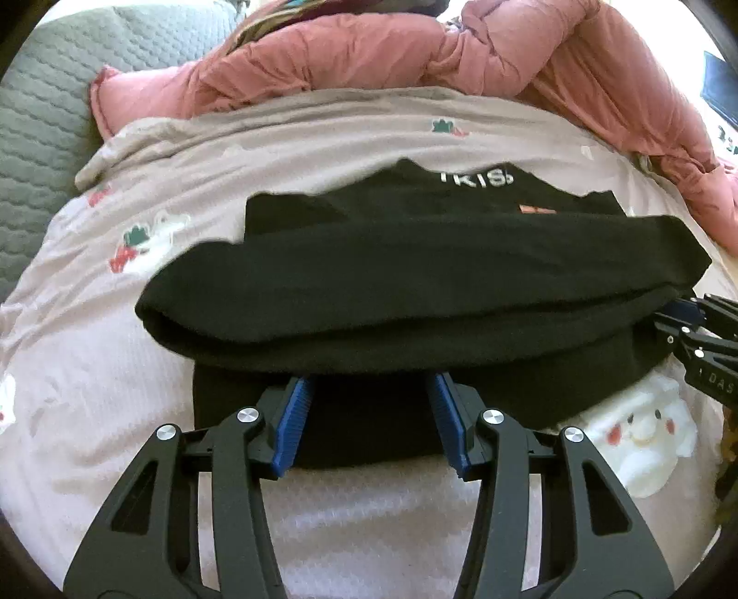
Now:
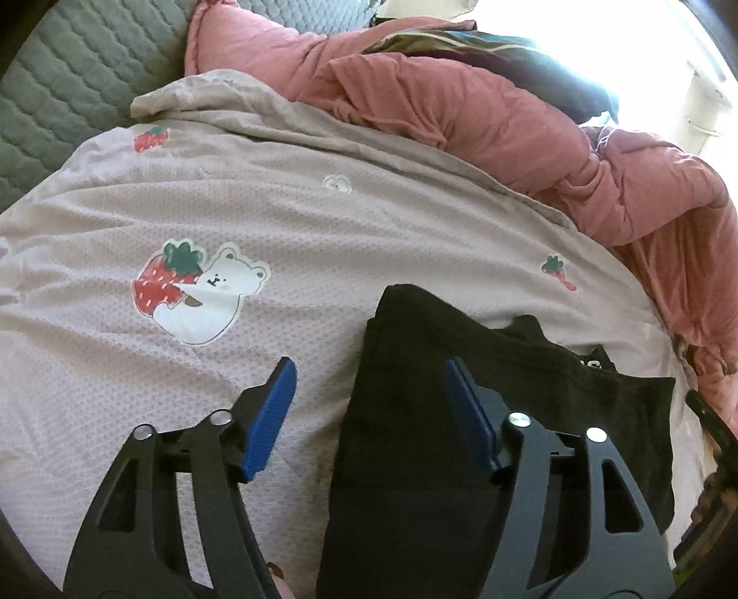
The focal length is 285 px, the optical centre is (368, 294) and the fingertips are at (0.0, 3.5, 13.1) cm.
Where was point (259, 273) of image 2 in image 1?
[183, 220]
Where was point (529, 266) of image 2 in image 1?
[410, 133]
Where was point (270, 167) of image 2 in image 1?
[184, 165]
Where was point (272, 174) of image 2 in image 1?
[186, 168]
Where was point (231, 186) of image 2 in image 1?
[157, 185]
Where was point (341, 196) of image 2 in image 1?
[234, 156]
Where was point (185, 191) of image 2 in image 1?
[128, 203]
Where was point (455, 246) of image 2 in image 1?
[325, 144]
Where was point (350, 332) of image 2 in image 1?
[240, 220]
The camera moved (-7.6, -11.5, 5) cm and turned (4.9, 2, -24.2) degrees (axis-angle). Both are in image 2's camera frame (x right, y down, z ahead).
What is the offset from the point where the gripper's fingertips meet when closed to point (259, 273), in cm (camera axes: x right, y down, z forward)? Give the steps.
Match in image 1: (183, 220)
Lens distortion: too large to triangulate
Depth ≈ 19.1 cm
Right of the camera ≈ -7.7 cm
Down from the camera ≈ -1.4 cm
Offset = (right, down, depth) - fingertips = (-7.7, -1.4, 19.1) - (0.0, 3.5, 13.1) = (-7.7, -4.9, 6.0) cm
Would the fingertips close on that exact spot? no
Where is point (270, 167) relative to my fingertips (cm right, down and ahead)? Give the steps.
Match in image 1: (184, 165)
Lens distortion: too large to triangulate
Depth ≈ 28.4 cm
Right of the camera ≈ -10.9 cm
Down from the camera ≈ -14.3 cm
Offset = (right, down, depth) - fingertips = (-10.9, -14.3, 28.4) - (0.0, 3.5, 13.1) = (-10.9, -17.8, 15.3) cm
Would the fingertips close on that exact spot? no
